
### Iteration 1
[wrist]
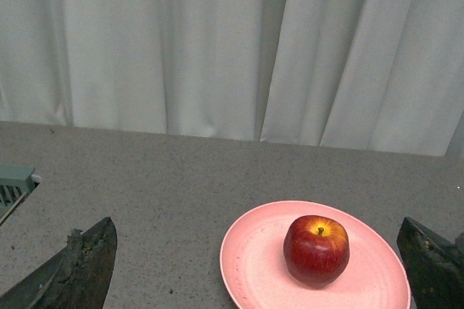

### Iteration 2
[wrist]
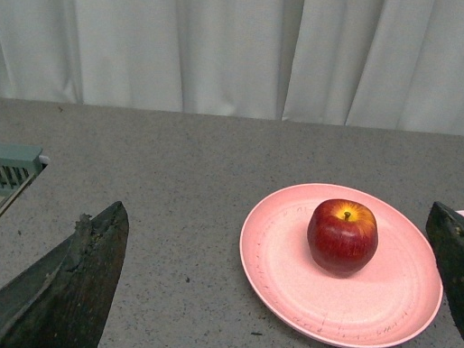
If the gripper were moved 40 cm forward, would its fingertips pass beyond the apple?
Yep

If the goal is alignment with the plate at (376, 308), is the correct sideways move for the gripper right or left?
Right

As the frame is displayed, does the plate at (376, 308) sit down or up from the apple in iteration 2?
Down

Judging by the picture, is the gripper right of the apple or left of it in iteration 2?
Left

